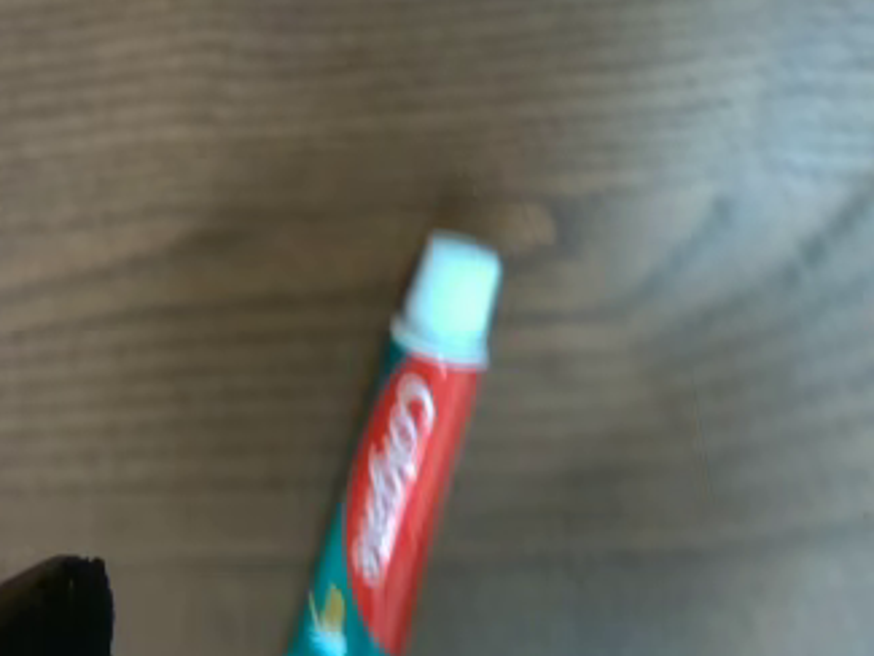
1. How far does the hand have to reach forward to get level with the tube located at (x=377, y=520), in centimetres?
around 8.2 centimetres
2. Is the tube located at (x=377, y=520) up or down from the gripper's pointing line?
down
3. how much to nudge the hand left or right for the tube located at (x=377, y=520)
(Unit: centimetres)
3.1 centimetres left
